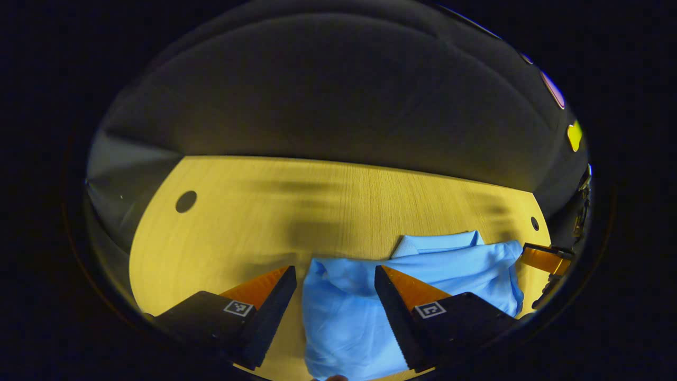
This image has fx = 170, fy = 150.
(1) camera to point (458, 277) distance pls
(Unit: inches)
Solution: roughly 7.4 inches
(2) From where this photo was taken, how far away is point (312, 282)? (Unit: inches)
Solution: roughly 7.3 inches
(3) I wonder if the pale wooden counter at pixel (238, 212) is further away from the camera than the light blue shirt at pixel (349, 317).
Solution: yes
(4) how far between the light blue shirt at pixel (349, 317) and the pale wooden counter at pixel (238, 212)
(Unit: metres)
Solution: roughly 0.247 metres
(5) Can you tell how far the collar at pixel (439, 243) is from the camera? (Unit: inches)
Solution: roughly 9.0 inches
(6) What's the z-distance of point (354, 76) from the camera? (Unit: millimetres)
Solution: roughly 129 millimetres
